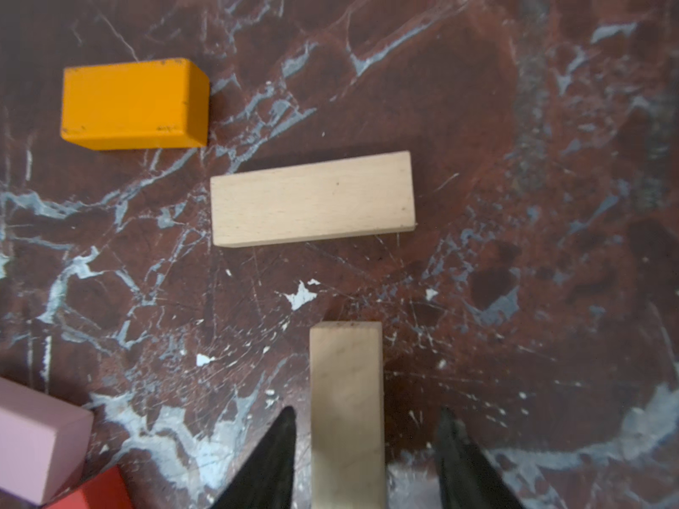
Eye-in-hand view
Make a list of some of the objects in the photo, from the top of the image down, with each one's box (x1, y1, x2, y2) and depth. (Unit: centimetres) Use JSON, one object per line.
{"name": "natural wooden block", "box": [61, 59, 209, 150], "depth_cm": 11.3}
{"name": "natural wooden block", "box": [210, 151, 415, 247], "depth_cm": 10.0}

